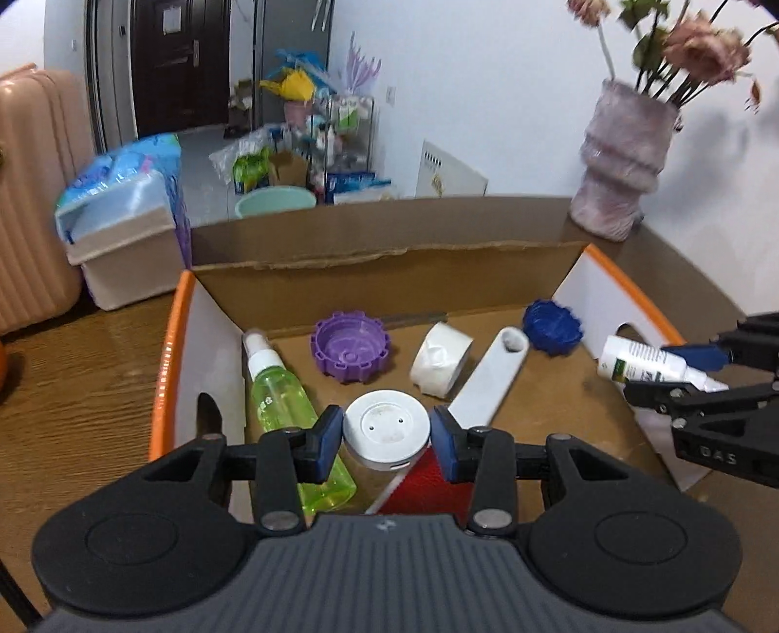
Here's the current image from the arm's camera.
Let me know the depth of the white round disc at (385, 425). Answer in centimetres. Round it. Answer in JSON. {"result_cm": 13}
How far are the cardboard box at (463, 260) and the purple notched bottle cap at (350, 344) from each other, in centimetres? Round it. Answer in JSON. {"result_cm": 10}
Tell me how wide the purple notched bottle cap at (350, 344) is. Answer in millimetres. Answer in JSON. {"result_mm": 51}
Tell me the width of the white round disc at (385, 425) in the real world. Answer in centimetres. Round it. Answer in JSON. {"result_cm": 3}
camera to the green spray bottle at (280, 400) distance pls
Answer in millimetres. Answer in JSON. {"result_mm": 195}
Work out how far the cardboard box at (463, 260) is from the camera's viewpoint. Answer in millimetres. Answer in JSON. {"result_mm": 265}
